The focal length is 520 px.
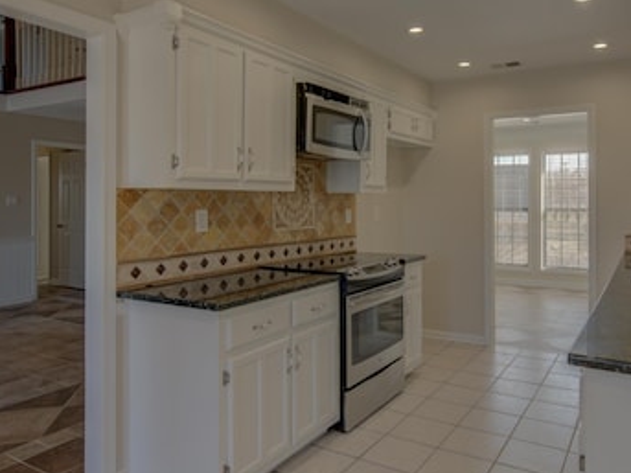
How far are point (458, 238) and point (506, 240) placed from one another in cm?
390

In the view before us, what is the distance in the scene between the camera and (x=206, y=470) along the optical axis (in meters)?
2.42

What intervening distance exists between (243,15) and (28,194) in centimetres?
552

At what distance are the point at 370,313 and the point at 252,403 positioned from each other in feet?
3.42

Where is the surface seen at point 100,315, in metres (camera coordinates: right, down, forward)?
(-1.00, 0.36, 2.61)

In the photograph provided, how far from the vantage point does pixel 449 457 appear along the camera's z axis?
284 cm

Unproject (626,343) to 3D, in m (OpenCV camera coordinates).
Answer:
(0.97, 0.33, 1.57)

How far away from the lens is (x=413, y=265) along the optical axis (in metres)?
3.98

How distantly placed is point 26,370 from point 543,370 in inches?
164

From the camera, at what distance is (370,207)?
4.78 meters

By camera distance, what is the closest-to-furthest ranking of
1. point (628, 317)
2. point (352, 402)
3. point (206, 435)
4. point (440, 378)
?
point (628, 317), point (206, 435), point (352, 402), point (440, 378)

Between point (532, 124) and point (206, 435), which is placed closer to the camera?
point (206, 435)

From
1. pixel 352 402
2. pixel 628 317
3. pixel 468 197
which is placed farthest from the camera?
pixel 468 197

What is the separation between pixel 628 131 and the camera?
4088 mm

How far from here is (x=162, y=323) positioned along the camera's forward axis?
256cm

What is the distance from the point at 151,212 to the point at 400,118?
2.43m

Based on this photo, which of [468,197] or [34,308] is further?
[34,308]

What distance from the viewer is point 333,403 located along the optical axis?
310 centimetres

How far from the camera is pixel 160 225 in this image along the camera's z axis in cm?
285

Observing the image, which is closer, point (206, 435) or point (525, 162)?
point (206, 435)

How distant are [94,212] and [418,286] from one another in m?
2.40

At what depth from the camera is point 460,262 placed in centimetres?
498

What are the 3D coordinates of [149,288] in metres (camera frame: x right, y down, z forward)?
(-0.81, 0.25, 2.73)
